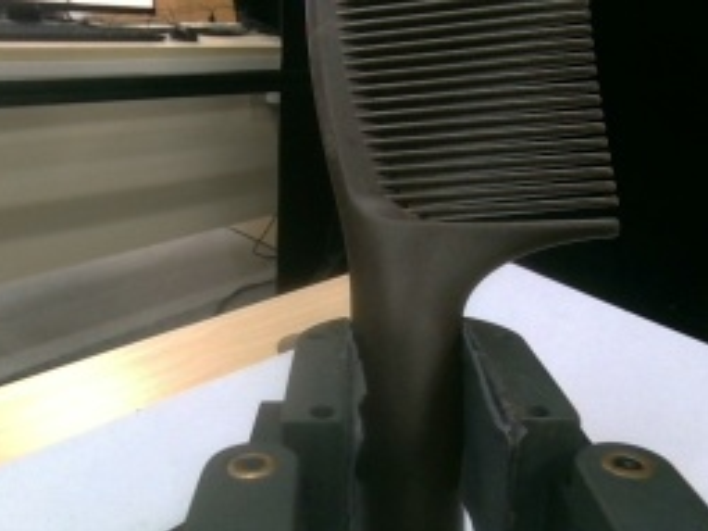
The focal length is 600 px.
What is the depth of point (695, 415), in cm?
40.3
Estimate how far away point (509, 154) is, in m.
0.092
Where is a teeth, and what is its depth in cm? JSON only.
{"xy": [470, 73], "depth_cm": 9.3}
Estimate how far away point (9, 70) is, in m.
0.897
